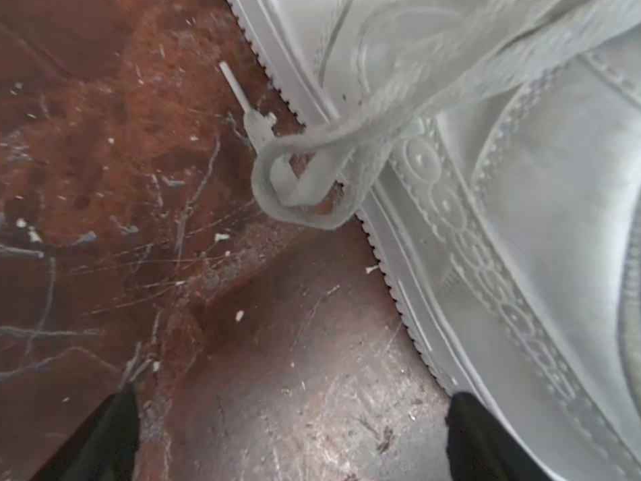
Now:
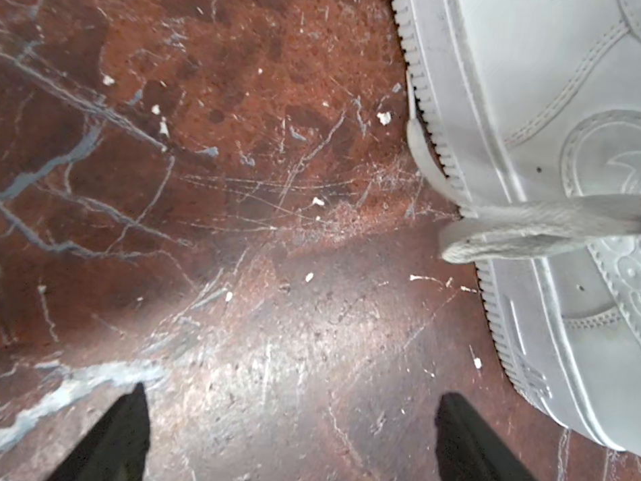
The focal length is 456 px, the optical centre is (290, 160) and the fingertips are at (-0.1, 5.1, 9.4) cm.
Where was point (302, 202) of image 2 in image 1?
[203, 244]
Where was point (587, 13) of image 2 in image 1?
out of view
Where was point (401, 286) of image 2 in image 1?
[358, 284]
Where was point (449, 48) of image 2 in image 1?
[256, 3]
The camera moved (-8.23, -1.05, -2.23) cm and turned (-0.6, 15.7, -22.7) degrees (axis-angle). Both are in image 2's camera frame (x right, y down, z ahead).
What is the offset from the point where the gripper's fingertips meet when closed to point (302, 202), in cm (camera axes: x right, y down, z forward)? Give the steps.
Same point in image 1: (203, 244)
Lens distortion: small
Without the rotation = (203, 244) rotated by (0.6, -15.7, 22.7) degrees = (37, 177)
Parallax in x = 37 - 302 = -265 px
Pixels from centre = 37 - 290 = -253 px
Depth = (focal length * move right - pixels from centre * move ahead) / parallax = (456 * (-8.23) - (-253) * (-2.23)) / (-265) = (-3752.88 - 564.19) / (-265) = -4317.07 / (-265) = 16.3 cm
Right of the camera = (x - centre x) * depth / focal length = (302 - 290) * 16.3 / 456 = 0.4 cm
Down from the camera = (y - centre y) * depth / focal length = (202 - 160) * 16.3 / 456 = 1.5 cm
Offset = (right, down, depth) - fingertips = (0.4, 1.5, 16.3) - (-0.1, 5.1, 9.4) = (0.5, -3.6, 6.9) cm
If I closed now, would that point be between the fingertips? no
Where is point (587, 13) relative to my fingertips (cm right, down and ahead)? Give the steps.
Same point in image 1: out of view, so can't triangulate
Estimated depth: about 14.6 cm
Right of the camera: about 9.5 cm
Down from the camera: about -4.4 cm
Offset = (right, down, depth) - fingertips = (9.5, -4.4, 14.6) - (-0.1, 5.1, 9.4) = (9.6, -9.5, 5.2) cm
If I closed now, would that point be between the fingertips? no
